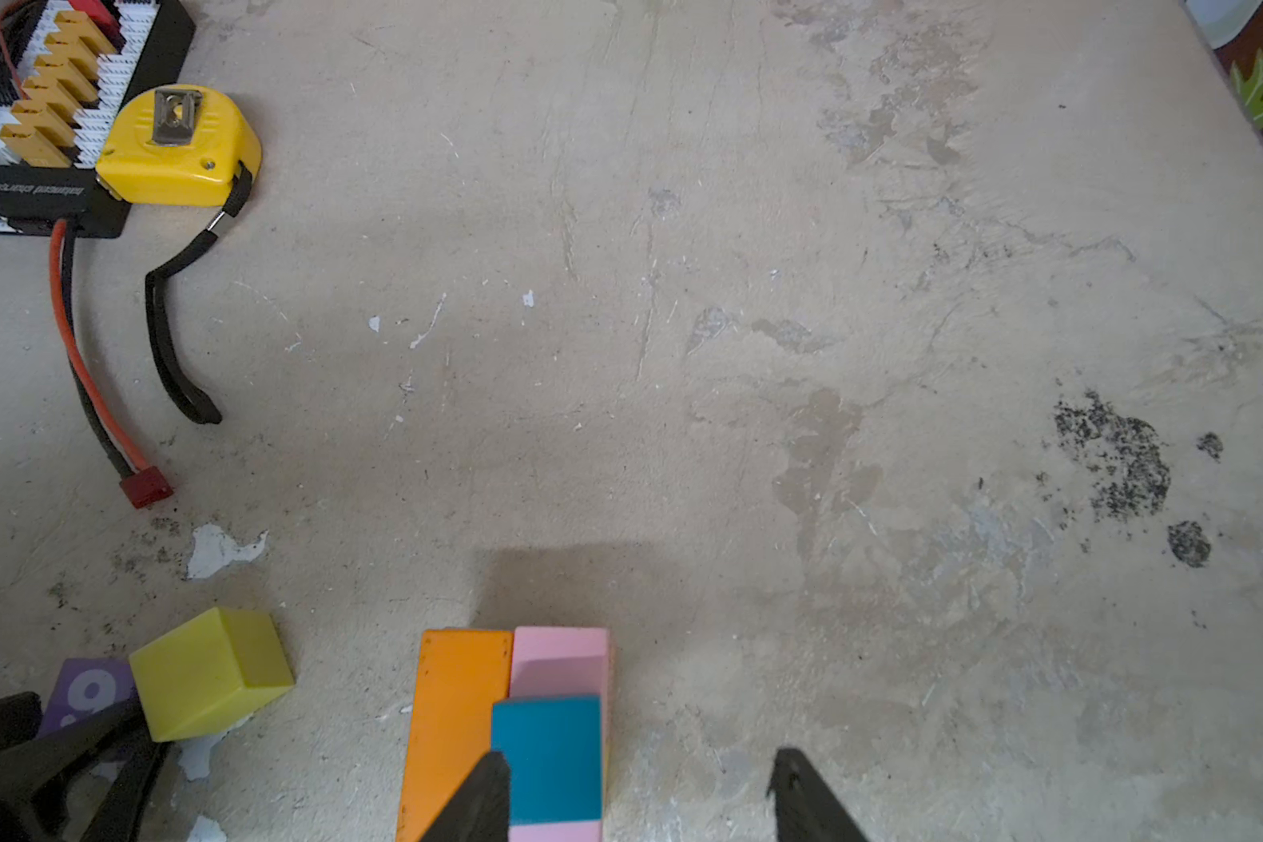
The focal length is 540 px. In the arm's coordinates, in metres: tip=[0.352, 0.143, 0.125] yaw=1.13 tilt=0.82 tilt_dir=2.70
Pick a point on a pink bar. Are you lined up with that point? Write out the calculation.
Pink bar: pixel (558, 840)
Spot straight below the gripper: (633, 732)
Gap right in the picture ~ -0.022 m
Gap up in the picture ~ -0.024 m
Picture right, in the arm's axes = (cos(yaw), sin(yaw)) = (cos(1.13), sin(1.13)) = (0.427, 0.904)
Picture up, in the arm's axes = (-sin(yaw), cos(yaw)) = (-0.904, 0.427)
Move = gap right * picture right + gap up * picture up = -0.022 * (0.427, 0.904) + (-0.024) * (-0.904, 0.427) = (0.012, -0.030) m
New position = tip + move = (0.352, 0.143) + (0.012, -0.030) = (0.364, 0.113) m
Distance to move = sqrt(0.012**2 + (-0.030)**2) = 0.032 m
Lined up (within 0.02 m)? 0.032 >= 0.02, so no
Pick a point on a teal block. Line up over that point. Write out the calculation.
Teal block: pixel (548, 733)
Spot straight below the gripper: (633, 732)
Gap right in the picture ~ -0.024 m
Gap up in the picture ~ 0.003 m
Picture right, in the arm's axes = (cos(yaw), sin(yaw)) = (cos(1.13), sin(1.13)) = (0.427, 0.904)
Picture up, in the arm's axes = (-sin(yaw), cos(yaw)) = (-0.904, 0.427)
Move = gap right * picture right + gap up * picture up = -0.024 * (0.427, 0.904) + 0.003 * (-0.904, 0.427) = (-0.013, -0.020) m
New position = tip + move = (0.352, 0.143) + (-0.013, -0.020) = (0.339, 0.123) m
Distance to move = sqrt((-0.013)**2 + (-0.020)**2) = 0.024 m
Already lined up (within 0.02 m)? 0.024 >= 0.02, so no
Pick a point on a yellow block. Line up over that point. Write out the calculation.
Yellow block: pixel (212, 670)
Spot straight below the gripper: (633, 732)
Gap right in the picture ~ -0.139 m
Gap up in the picture ~ 0.021 m
Picture right, in the arm's axes = (cos(yaw), sin(yaw)) = (cos(1.13), sin(1.13)) = (0.427, 0.904)
Picture up, in the arm's axes = (-sin(yaw), cos(yaw)) = (-0.904, 0.427)
Move = gap right * picture right + gap up * picture up = -0.139 * (0.427, 0.904) + 0.021 * (-0.904, 0.427) = (-0.078, -0.117) m
New position = tip + move = (0.352, 0.143) + (-0.078, -0.117) = (0.274, 0.026) m
Distance to move = sqrt((-0.078)**2 + (-0.117)**2) = 0.141 m
Already lined up (within 0.02 m)? 0.141 >= 0.02, so no
